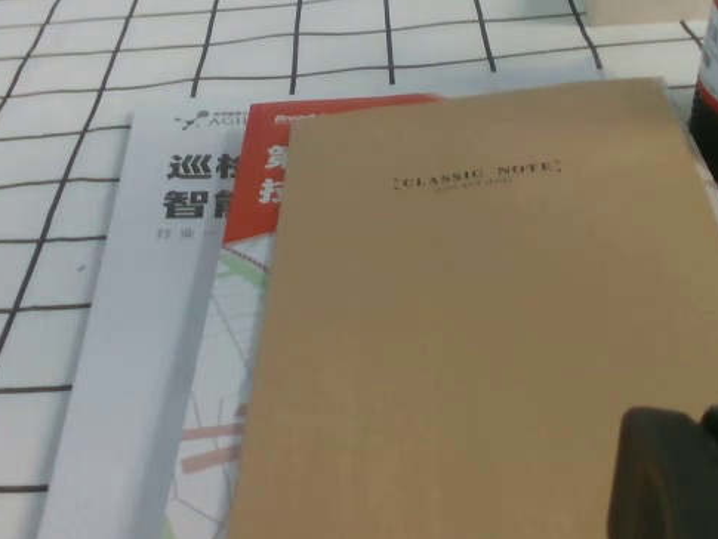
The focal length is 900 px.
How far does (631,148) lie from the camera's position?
13.11 inches

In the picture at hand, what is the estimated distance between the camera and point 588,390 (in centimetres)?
25.2

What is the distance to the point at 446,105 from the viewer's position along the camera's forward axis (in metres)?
0.37

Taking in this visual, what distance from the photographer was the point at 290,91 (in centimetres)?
43.2

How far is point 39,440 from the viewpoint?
0.29 metres

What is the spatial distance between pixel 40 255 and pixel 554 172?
20.2cm

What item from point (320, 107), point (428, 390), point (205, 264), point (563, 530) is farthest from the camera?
point (320, 107)

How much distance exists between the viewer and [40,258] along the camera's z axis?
0.36 m

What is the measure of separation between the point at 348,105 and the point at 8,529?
22.8 centimetres

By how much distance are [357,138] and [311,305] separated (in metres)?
0.10

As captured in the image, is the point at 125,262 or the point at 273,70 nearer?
the point at 125,262

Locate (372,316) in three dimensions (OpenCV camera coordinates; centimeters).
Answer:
(0.4, 1.5, 28.6)

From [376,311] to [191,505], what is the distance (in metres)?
0.08

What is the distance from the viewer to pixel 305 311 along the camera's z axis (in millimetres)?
291

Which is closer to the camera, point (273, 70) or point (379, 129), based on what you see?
point (379, 129)

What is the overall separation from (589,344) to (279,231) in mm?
120

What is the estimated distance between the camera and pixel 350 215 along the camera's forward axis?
1.069 feet

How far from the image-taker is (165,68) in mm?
462

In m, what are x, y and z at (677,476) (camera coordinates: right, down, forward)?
(0.033, 0.022, 0.094)

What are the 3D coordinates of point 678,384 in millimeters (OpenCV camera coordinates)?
(88, 32, 250)

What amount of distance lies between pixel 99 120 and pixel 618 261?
0.26 m

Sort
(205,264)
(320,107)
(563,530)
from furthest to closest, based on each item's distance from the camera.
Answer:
(320,107) > (205,264) > (563,530)

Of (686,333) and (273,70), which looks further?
(273,70)
